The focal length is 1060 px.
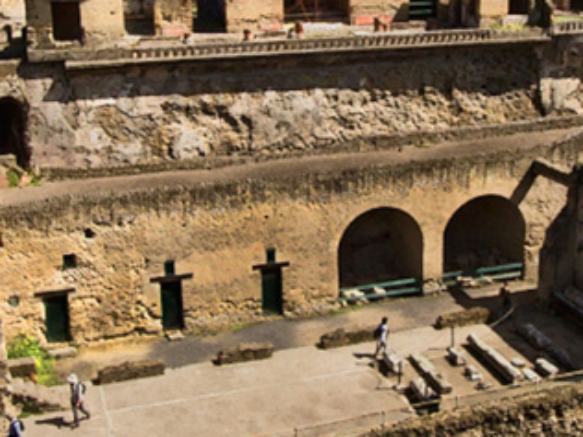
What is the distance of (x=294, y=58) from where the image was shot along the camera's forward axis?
1140 inches

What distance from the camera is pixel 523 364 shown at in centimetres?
2166

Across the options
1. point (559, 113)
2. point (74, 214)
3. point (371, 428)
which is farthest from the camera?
point (559, 113)

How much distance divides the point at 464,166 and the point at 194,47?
26.6 ft

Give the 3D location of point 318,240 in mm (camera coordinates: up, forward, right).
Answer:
(-486, 23749, 605)

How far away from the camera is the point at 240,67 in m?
28.5

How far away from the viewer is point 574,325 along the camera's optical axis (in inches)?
915

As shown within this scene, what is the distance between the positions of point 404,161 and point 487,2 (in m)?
10.2

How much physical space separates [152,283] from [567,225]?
958 cm

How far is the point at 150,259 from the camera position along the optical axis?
2276 centimetres

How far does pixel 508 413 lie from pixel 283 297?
258 inches

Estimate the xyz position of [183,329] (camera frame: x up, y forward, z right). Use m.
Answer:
(-2.41, 23.55, -2.36)

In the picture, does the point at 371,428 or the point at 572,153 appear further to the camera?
the point at 572,153

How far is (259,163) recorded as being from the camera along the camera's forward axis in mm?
25012

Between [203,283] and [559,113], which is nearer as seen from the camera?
[203,283]

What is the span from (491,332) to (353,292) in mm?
3421

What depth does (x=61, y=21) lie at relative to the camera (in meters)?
28.7

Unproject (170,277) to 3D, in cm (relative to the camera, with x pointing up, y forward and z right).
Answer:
(-126, 2301, -259)

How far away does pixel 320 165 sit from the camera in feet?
79.6

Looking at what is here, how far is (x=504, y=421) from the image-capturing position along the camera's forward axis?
754 inches

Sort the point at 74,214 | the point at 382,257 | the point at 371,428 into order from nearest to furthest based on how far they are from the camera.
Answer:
1. the point at 371,428
2. the point at 74,214
3. the point at 382,257

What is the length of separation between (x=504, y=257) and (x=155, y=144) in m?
9.63

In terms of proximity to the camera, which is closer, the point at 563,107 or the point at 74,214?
the point at 74,214
